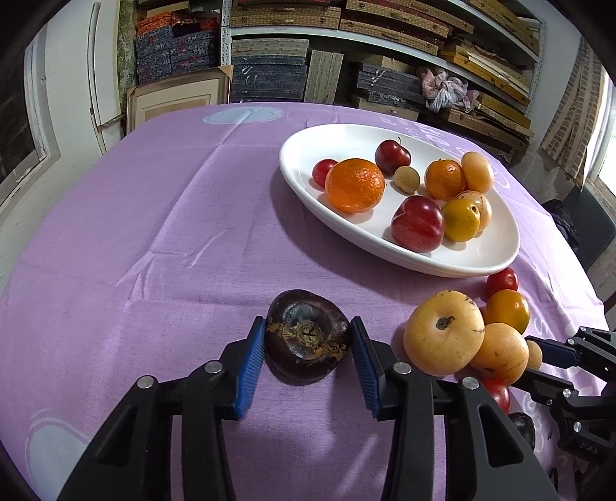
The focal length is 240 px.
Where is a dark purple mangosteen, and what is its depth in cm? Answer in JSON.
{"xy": [308, 335], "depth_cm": 10.9}
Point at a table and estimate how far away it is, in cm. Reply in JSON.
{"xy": [154, 216], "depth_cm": 18.3}
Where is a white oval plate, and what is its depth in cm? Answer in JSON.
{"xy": [481, 254], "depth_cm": 17.2}
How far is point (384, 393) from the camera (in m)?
0.07
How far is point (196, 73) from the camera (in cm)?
81.2
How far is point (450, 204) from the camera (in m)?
0.17
